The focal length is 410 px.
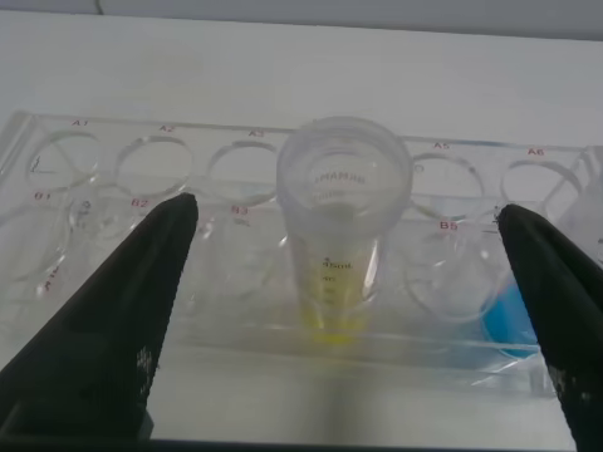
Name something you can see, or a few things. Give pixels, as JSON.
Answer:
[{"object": "clear rack", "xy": [103, 188]}]

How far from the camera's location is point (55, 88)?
0.962 feet

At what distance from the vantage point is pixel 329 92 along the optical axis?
28.3 cm

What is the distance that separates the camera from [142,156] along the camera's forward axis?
257 mm

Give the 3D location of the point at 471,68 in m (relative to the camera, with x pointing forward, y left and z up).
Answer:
(0.292, -0.124, 0.114)

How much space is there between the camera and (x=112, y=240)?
0.730ft

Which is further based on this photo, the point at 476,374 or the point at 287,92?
the point at 287,92

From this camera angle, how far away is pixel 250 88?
0.287 meters

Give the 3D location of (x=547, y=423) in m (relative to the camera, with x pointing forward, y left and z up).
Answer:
(0.171, -0.106, -0.086)

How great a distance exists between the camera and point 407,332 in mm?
191

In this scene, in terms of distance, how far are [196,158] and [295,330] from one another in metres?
0.125

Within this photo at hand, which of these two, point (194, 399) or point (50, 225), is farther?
point (50, 225)

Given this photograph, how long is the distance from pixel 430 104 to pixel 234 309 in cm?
18.7

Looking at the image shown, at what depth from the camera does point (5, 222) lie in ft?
0.768

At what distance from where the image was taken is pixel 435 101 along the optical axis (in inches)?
10.87

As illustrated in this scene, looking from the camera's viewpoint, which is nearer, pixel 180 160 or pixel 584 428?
pixel 584 428

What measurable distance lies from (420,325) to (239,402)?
0.295ft

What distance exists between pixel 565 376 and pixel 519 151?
0.656ft
